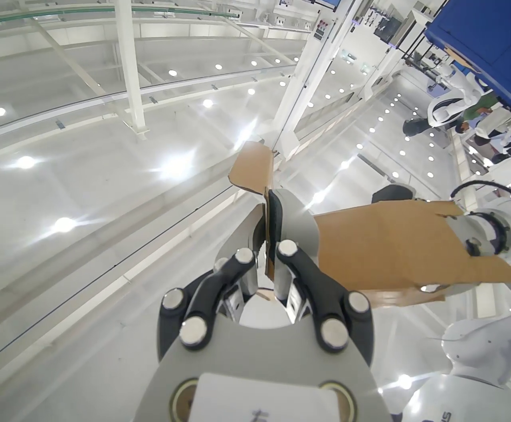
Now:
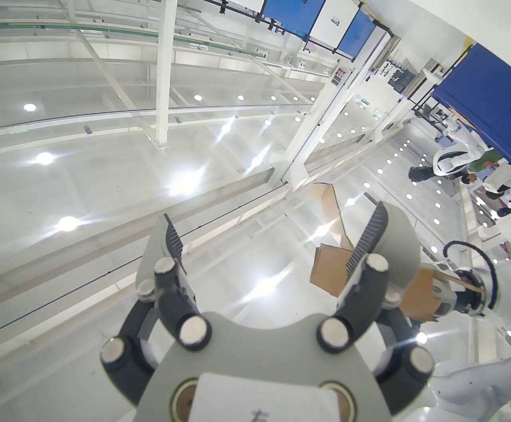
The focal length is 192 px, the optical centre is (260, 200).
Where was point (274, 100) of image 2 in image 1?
[255, 65]
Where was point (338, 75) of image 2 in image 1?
[321, 28]
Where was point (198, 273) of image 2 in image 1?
[202, 253]
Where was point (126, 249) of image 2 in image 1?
[126, 242]
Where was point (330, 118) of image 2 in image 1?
[316, 78]
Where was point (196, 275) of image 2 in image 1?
[201, 256]
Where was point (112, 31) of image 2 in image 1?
[67, 12]
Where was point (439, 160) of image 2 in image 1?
[434, 110]
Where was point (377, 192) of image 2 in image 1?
[371, 152]
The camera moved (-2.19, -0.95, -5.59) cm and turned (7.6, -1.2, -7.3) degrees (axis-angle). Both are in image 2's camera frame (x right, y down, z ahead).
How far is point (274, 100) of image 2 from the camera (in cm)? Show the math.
Match in image 1: (255, 65)
Lens distortion: small
Corrected for the turn = (255, 65) rotated by (-7.6, 1.2, 7.3) degrees = (274, 101)
Shift in y = 101 - 100 = 1 px, too small to triangulate
Depth ≈ 612.6 cm
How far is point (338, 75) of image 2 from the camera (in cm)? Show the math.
Match in image 1: (321, 28)
Lens distortion: too large to triangulate
Depth ≈ 458.6 cm
